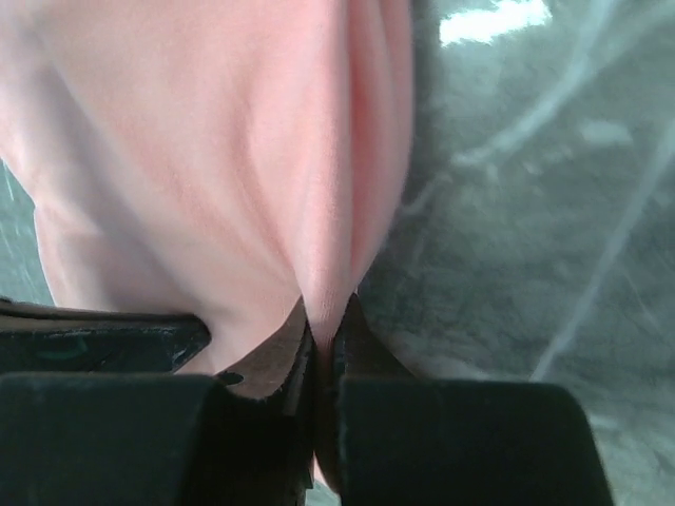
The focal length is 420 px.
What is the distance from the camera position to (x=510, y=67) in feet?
0.303

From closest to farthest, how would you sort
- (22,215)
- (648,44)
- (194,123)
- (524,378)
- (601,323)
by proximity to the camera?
1. (648,44)
2. (601,323)
3. (524,378)
4. (194,123)
5. (22,215)

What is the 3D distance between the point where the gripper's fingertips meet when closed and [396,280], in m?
0.026

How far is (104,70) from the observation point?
0.165 m

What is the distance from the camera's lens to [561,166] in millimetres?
95

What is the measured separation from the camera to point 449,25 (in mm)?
96

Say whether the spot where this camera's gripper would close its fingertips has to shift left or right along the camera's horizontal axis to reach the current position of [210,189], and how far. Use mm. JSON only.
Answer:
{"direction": "left", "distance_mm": 45}

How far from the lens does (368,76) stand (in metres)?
0.102

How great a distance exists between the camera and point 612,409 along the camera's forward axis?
0.373 ft

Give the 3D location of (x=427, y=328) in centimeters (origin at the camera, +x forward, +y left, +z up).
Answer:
(13.9, -2.7, -2.6)

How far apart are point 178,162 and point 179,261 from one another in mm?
47

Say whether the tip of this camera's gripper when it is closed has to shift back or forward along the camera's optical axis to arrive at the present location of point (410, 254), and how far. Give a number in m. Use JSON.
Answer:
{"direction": "back", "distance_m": 0.019}

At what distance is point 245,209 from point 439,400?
0.125 meters

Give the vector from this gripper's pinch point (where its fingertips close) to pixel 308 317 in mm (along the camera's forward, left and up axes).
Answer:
(-34, 5, 0)

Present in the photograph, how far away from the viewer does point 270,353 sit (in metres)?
0.091

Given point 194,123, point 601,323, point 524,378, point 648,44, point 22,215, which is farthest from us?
point 22,215

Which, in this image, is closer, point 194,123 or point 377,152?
point 377,152

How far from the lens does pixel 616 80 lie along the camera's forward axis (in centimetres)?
8.3

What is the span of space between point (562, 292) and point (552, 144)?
39mm

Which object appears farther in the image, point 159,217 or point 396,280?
point 159,217

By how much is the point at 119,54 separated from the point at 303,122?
0.309 ft

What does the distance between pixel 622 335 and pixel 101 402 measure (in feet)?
0.375

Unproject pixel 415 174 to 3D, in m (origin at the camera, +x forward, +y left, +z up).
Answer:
(0.117, -0.019, 0.022)

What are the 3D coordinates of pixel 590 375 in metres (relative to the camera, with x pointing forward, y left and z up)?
(0.113, -0.067, -0.034)

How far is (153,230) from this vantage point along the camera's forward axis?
18.8cm

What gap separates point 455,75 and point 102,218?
0.617 feet

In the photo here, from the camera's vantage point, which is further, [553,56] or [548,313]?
[548,313]
